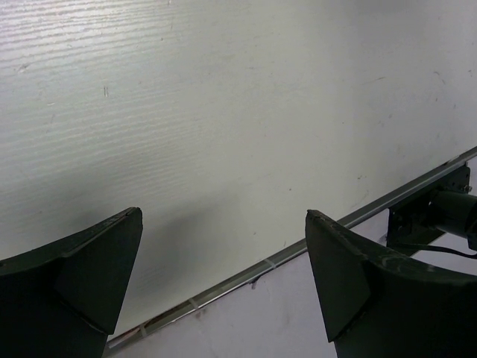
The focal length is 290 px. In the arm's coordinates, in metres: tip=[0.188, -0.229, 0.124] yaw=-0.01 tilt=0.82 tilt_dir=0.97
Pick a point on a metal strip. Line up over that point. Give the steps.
Metal strip: pixel (249, 276)
Going straight down, the gripper lands at: (159, 176)
Offset right in the image ≈ 0.090 m
Offset up in the image ≈ -0.120 m
Image right, in the arm's axes = (cos(yaw), sin(yaw)) = (cos(-0.01), sin(-0.01)) = (1.000, -0.010)
Image up, in the arm's axes = (-sin(yaw), cos(yaw)) = (0.010, 1.000)
Move = offset right * image right + offset up * image up = 0.090 * (1.000, -0.010) + (-0.120) * (0.010, 1.000) = (0.089, -0.121) m
New position = tip + move = (0.188, -0.229) + (0.089, -0.121) = (0.277, -0.350) m
Length of the move = sqrt(0.089^2 + (-0.121)^2) = 0.150 m
Lined up already (within 0.02 m)? 0.150 >= 0.02, so no
